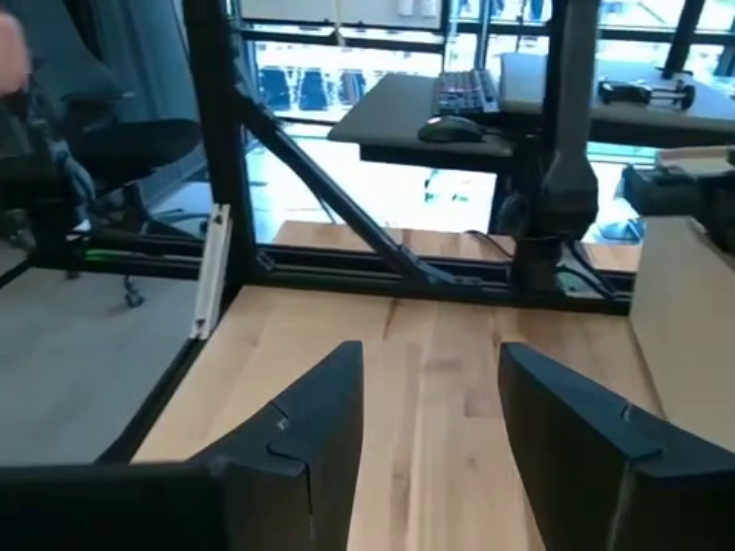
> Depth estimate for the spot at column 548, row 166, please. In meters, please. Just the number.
0.487
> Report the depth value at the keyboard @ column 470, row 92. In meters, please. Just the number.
1.107
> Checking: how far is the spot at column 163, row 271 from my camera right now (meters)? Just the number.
0.640
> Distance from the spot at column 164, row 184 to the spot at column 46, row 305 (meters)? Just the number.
0.932
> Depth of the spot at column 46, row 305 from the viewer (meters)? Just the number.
1.988
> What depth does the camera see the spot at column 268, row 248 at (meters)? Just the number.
0.657
